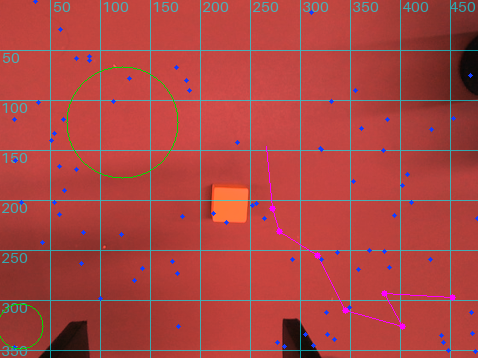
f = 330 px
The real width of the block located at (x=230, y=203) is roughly 54 millimeters.
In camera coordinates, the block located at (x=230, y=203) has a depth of 478 millimeters.
